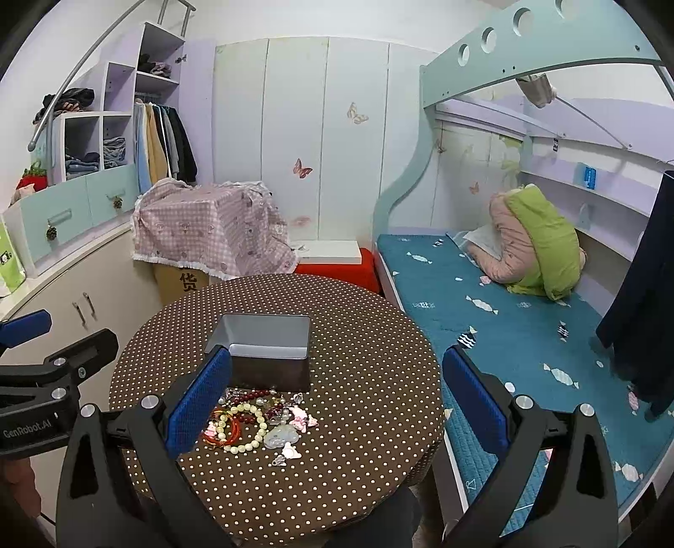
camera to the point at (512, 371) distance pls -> The distance between the lens and the point at (512, 371) is 676 millimeters.
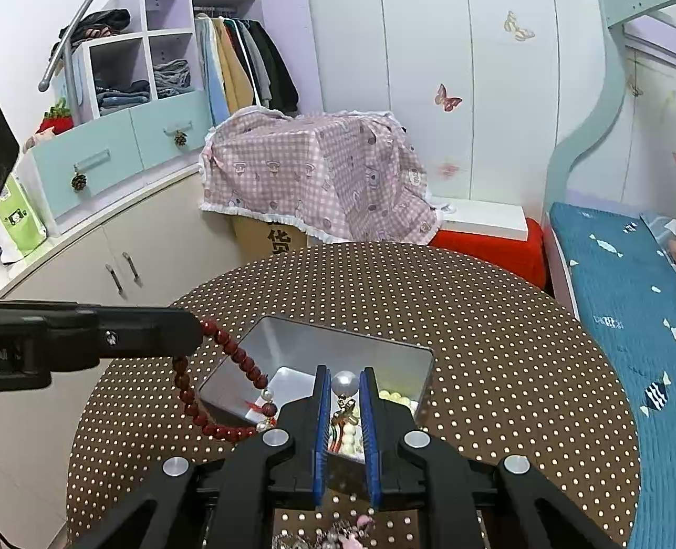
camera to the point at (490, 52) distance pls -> The distance between the lens and the point at (490, 52) is 1057 millimeters.
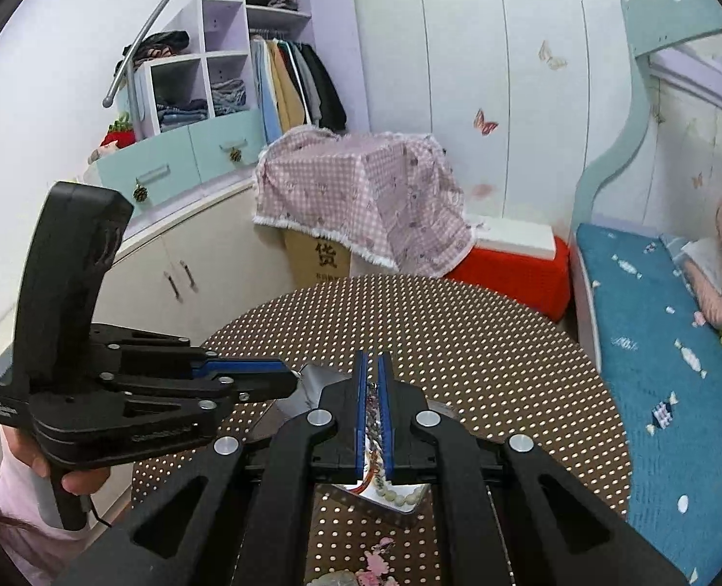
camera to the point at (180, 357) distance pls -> The distance between the lens and the point at (180, 357) is 154 millimeters.
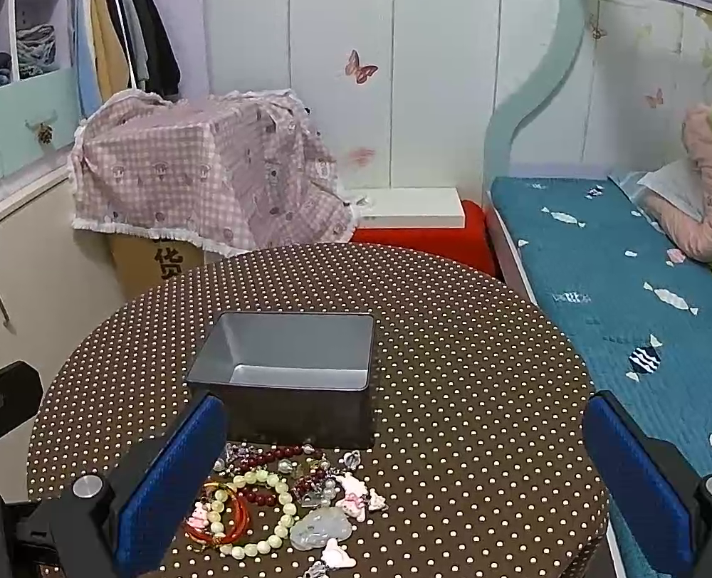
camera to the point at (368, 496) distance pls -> The distance between the lens and the point at (368, 496) is 294 millimeters.
